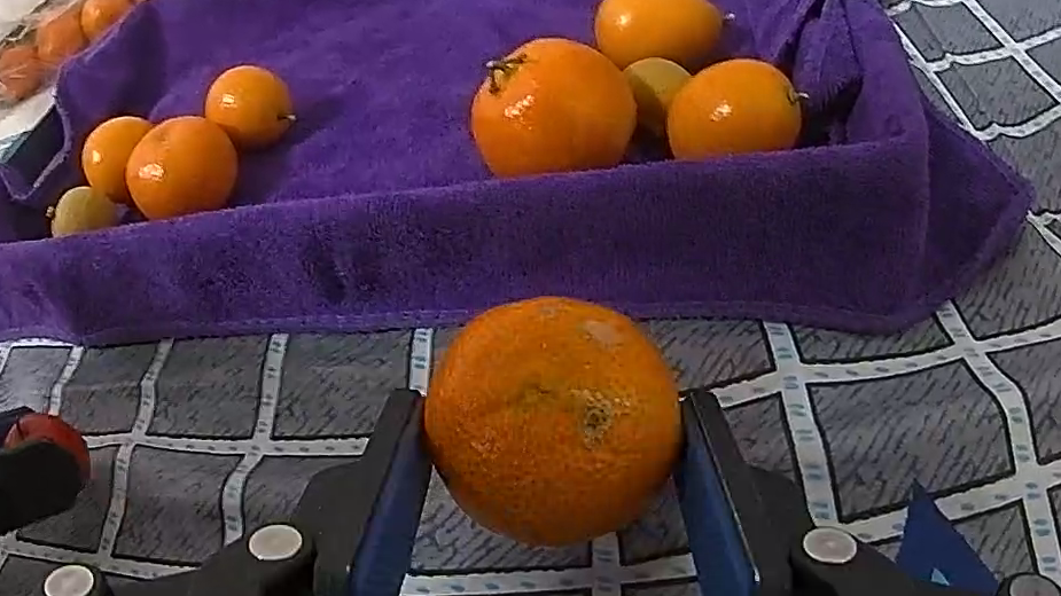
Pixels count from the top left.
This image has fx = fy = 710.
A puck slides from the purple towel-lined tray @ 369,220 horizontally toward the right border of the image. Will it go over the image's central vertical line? yes
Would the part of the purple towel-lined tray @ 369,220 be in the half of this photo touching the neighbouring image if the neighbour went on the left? yes
